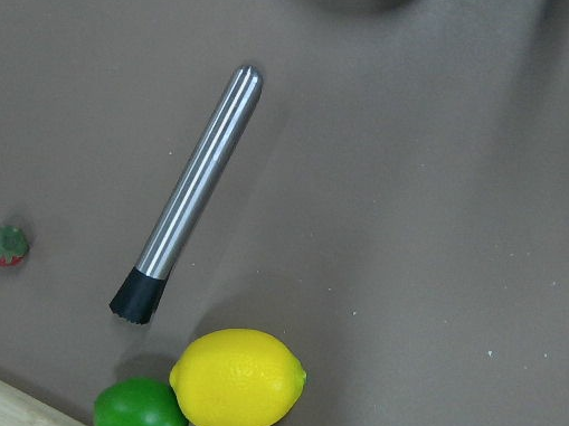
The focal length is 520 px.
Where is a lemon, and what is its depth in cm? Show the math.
Location: (237, 379)
Opposite edges: (195, 340), (275, 421)
Span in pixels = √((275 - 195)² + (421 - 340)²) = 114 px
True span ≈ 7.4 cm
Distance = focal length · true span / span in pixels = 520 · 7.4 / 114 = 33.8 cm
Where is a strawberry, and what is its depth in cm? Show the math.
Location: (5, 245)
Opposite edges: (5, 226), (5, 265)
Span in pixels = 265 - 226 = 39 px
True span ≈ 3.0 cm
Distance = focal length · true span / span in pixels = 520 · 3.0 / 39 = 40.0 cm
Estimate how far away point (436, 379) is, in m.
0.37
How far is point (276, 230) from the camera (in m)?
0.39
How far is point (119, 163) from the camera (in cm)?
41.1
